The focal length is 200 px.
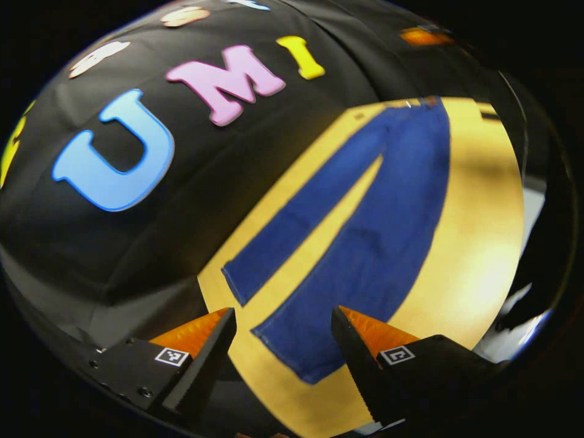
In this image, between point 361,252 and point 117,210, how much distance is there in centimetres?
58.7

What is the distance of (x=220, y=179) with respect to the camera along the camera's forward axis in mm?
557

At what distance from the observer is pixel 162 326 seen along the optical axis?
1.386 ft

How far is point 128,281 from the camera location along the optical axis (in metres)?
0.401

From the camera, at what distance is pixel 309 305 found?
0.322 meters

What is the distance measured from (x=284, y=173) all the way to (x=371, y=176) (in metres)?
0.367

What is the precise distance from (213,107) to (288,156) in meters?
0.353

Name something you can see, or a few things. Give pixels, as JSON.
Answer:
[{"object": "yellow wooden table", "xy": [472, 243]}, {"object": "waist", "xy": [426, 103]}]

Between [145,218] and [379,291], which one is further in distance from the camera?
[145,218]

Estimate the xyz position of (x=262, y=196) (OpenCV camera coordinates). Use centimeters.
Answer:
(-10.8, -9.5, 70.2)

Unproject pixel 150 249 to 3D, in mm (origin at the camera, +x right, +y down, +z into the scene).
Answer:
(-416, 102, 457)

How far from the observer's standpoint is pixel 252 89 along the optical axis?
1.620 ft

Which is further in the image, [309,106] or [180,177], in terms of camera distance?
[309,106]

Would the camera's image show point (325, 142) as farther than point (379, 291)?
Yes

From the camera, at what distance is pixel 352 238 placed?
37.2 centimetres

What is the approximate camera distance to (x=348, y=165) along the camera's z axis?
53.6 centimetres

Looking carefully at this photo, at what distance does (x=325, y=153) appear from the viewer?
0.655 meters

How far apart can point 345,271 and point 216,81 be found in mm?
664
